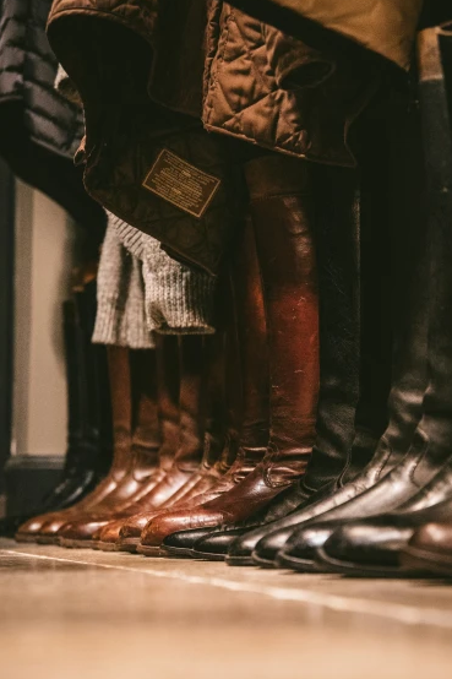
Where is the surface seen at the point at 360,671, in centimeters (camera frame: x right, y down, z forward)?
(6, 14, 52)

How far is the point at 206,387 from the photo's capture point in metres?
2.25

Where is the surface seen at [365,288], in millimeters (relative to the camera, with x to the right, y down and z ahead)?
(157, -57, 1380)

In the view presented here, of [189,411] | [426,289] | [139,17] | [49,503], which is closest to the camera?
[426,289]

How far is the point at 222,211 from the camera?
1785 mm

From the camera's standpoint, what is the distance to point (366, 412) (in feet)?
4.52

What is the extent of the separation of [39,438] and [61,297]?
0.39m

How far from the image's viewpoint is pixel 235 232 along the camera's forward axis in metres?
1.84

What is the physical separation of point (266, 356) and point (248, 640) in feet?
3.90

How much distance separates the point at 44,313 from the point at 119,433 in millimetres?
781

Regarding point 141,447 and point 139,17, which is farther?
point 141,447

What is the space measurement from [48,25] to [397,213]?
570 millimetres

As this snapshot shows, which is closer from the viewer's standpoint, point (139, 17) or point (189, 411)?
point (139, 17)

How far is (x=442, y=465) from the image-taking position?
1165 mm

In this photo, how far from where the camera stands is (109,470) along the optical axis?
292 cm

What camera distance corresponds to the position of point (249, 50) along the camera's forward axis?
149 cm

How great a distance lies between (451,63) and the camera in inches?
44.1

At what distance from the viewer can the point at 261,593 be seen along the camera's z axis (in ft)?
3.04

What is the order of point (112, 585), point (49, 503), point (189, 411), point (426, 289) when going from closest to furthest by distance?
point (112, 585) → point (426, 289) → point (189, 411) → point (49, 503)

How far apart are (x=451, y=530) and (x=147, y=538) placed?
852mm

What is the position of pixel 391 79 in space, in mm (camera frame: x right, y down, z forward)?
(180, -283, 1339)

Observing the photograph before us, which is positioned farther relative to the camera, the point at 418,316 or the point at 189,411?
the point at 189,411

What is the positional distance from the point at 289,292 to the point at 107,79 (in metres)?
0.40
